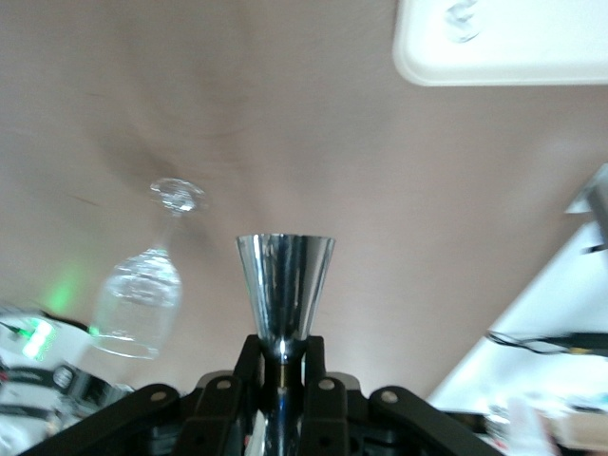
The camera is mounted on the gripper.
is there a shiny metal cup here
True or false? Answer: True
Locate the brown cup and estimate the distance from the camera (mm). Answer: Can't see any brown cup
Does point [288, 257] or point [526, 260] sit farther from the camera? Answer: point [526, 260]
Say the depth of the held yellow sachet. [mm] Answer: Can't see any held yellow sachet
